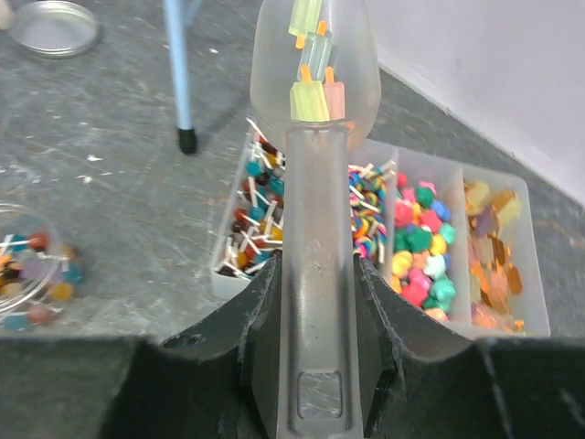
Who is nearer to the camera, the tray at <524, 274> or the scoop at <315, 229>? scoop
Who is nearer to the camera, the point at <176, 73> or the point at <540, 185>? point at <176, 73>
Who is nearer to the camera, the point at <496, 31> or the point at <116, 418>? point at <116, 418>
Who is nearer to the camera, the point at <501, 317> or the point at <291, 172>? point at <291, 172>
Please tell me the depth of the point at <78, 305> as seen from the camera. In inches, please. 13.1
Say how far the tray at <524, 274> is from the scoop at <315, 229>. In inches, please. 12.6
